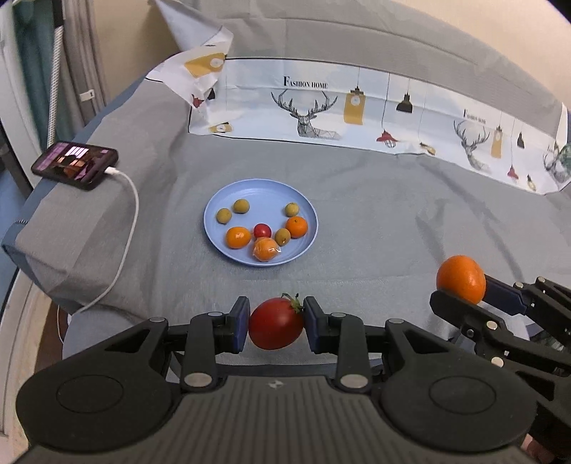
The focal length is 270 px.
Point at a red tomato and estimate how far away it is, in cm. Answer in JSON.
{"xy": [276, 323], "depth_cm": 12.8}
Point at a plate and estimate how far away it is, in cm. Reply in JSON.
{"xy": [228, 257], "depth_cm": 40.9}
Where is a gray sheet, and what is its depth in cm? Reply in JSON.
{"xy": [374, 214], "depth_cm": 50.5}
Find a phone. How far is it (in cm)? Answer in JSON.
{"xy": [75, 165], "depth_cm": 27.5}
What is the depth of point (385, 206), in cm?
52.3
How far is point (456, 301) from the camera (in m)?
0.12
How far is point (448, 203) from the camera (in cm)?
54.8
